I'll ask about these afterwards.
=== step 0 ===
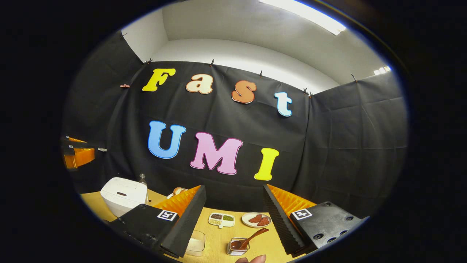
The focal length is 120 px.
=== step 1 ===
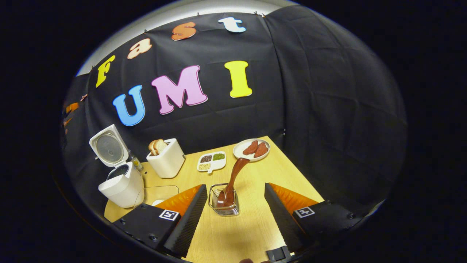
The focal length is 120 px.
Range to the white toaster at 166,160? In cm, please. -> It's 48.8 cm away.
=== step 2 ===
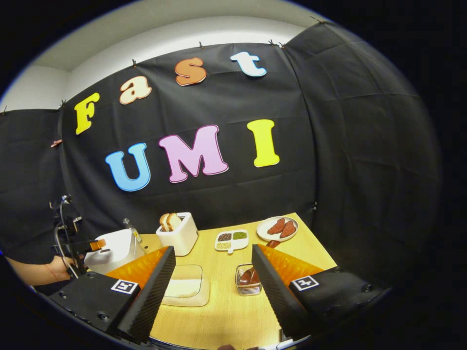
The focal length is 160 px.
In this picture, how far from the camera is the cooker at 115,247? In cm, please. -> Looks like 44.2 cm.
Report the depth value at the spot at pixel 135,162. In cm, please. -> It's roughly 81.1 cm from the lens.
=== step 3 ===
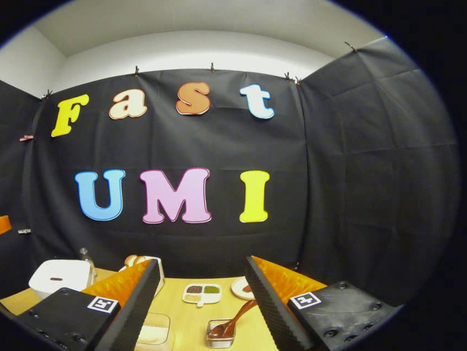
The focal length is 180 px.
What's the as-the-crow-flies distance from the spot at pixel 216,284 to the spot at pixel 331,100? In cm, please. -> I'd say 126.6 cm.
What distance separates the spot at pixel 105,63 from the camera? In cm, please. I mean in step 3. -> Its depth is about 81.7 cm.
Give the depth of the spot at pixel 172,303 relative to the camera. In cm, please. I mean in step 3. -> Approximately 47.7 cm.
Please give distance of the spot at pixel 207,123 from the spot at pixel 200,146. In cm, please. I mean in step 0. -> Just about 20.8 cm.
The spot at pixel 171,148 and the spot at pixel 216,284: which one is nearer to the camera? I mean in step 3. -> The spot at pixel 216,284.
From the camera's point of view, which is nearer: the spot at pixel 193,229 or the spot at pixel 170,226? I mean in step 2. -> The spot at pixel 170,226 is closer to the camera.
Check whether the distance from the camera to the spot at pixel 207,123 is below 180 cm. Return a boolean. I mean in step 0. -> True
